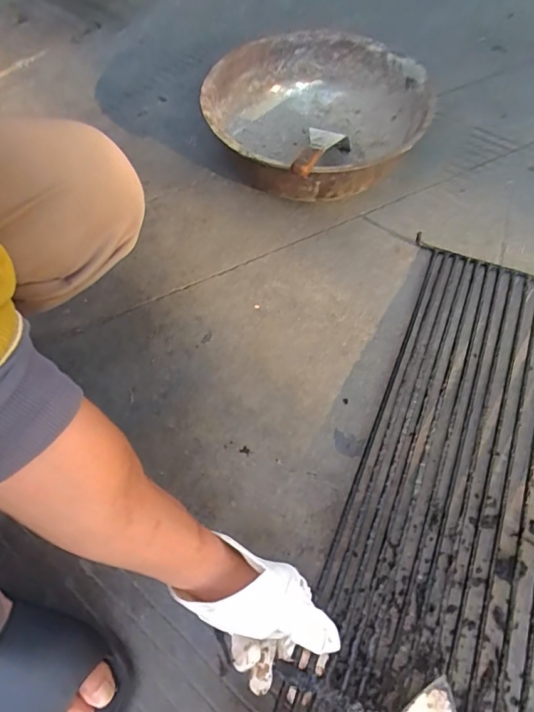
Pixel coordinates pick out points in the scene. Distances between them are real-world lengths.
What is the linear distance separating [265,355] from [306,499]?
7.92 inches

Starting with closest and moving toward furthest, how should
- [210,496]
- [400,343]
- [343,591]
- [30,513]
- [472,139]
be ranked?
[30,513] < [343,591] < [210,496] < [400,343] < [472,139]

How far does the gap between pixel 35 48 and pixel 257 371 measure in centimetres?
104.5

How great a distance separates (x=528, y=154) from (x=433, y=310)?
410 mm

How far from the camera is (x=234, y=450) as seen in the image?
0.534 meters

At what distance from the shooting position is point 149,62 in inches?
38.79

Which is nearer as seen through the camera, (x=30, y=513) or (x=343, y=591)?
(x=30, y=513)

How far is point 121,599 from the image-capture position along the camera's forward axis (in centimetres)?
46.2

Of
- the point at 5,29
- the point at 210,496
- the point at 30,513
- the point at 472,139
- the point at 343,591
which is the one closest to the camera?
the point at 30,513

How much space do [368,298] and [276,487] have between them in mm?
308

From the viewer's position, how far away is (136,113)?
893 millimetres

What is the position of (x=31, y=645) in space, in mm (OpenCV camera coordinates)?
(-229, 280, 411)

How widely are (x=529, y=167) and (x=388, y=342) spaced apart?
466 mm

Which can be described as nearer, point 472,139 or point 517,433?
point 517,433

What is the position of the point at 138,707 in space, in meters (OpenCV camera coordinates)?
(-0.126, 0.345, 0.416)

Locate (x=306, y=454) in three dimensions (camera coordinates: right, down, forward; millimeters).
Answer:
(50, 123, 529)

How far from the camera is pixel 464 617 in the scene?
44.2 cm

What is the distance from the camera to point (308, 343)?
1.984ft

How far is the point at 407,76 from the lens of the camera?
73.0 cm

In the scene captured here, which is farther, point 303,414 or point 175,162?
point 175,162

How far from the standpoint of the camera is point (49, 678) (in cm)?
40.1

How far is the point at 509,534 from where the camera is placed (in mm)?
480

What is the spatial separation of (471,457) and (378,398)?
0.128 meters
